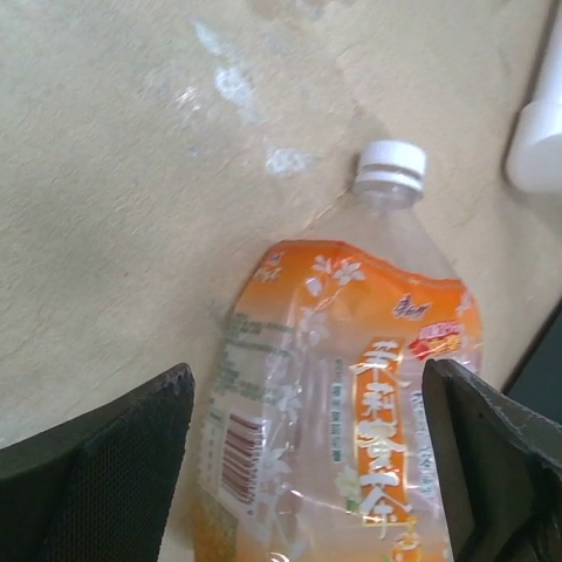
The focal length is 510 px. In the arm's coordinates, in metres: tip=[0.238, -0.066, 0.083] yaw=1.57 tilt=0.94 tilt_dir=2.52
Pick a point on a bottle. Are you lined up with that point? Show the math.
Bottle: pixel (343, 388)
Where the gripper would land, going straight down: (244, 338)
Offset right in the image: about 0.025 m
Offset up in the image: about -0.016 m
Image right, in the arm's axes = (cos(yaw), sin(yaw)) = (cos(1.57), sin(1.57)) = (0.001, 1.000)
Image up, in the arm's axes = (-sin(yaw), cos(yaw)) = (-1.000, 0.001)
Move = offset right * image right + offset up * image up = 0.025 * (0.001, 1.000) + (-0.016) * (-1.000, 0.001) = (0.016, 0.025) m
Goal = tip + move = (0.238, -0.066) + (0.016, 0.025) = (0.254, -0.041) m
Length of the move = sqrt(0.016^2 + 0.025^2) = 0.030 m
Lined up (within 0.02 m)? 0.030 >= 0.02, so no
